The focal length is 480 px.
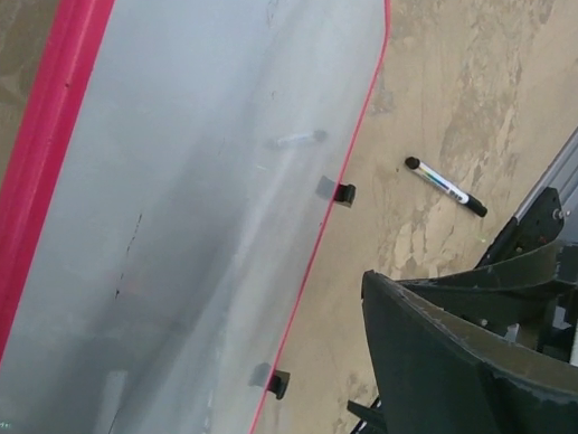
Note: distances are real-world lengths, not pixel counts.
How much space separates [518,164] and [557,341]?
354 millimetres

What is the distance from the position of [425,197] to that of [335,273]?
0.12 m

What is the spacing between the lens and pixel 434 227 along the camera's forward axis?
1.600ft

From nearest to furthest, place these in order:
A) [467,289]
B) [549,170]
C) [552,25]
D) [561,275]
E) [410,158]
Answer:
1. [561,275]
2. [467,289]
3. [410,158]
4. [552,25]
5. [549,170]

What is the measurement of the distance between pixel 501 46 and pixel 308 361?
35.6cm

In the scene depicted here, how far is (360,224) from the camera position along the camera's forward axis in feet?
1.37

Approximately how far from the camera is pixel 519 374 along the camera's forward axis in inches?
3.04

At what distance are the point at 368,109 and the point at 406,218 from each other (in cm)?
11.8

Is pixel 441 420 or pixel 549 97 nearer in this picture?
pixel 441 420

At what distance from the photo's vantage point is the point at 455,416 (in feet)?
0.29

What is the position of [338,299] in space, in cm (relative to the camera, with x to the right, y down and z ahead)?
(4.1, 7.0, 42.2)

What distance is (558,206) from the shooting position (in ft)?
2.05

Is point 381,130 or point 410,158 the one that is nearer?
point 381,130

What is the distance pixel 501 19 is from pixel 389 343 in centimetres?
45.4

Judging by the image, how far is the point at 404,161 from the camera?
43.4 cm

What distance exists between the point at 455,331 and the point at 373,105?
0.32 m

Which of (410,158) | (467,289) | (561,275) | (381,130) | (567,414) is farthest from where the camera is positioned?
(410,158)

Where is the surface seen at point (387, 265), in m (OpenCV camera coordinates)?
(0.089, 0.044, 0.456)

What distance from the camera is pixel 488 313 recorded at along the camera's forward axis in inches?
10.56

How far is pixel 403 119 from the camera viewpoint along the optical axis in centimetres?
42.1

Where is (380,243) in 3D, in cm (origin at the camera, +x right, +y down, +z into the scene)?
(8.1, 2.3, 44.1)

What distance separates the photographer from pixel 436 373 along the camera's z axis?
96 millimetres

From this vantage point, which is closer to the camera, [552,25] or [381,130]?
[381,130]
